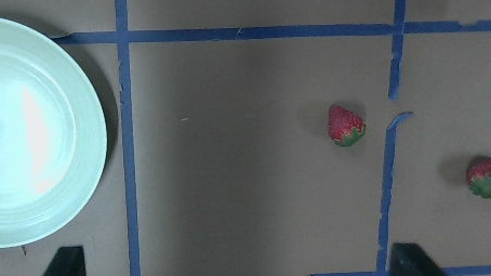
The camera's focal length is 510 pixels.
In 3D, how far are the fingertips from the strawberry near (x=346, y=125)? Roughly is fine. Spell it out.
Twelve inches.
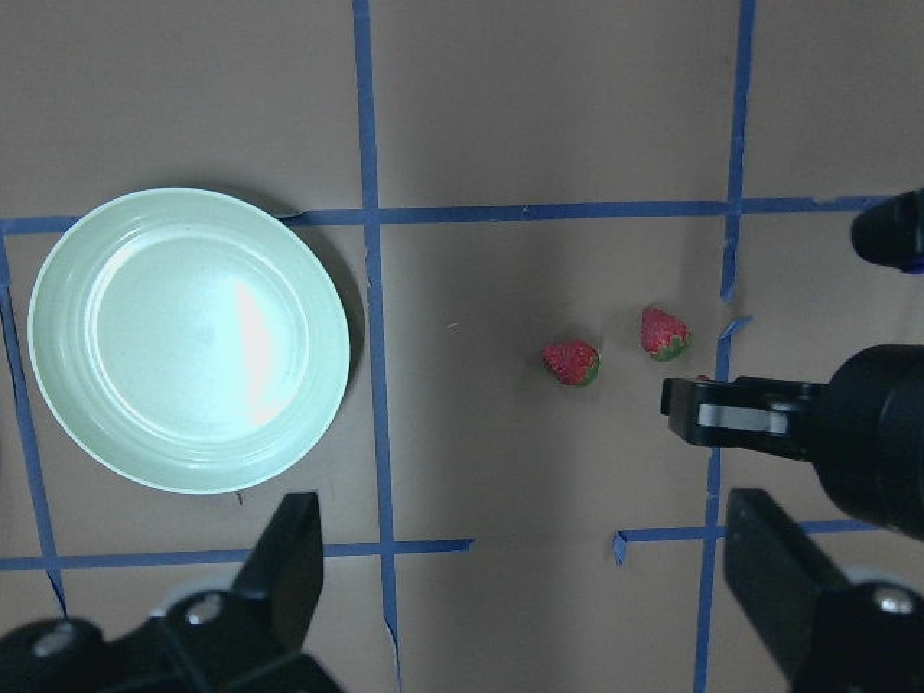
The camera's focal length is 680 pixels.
In 3D, how far are the fingertips from the strawberry near (x=572, y=360)? Roughly is fine. Spell it out.
Eleven inches.
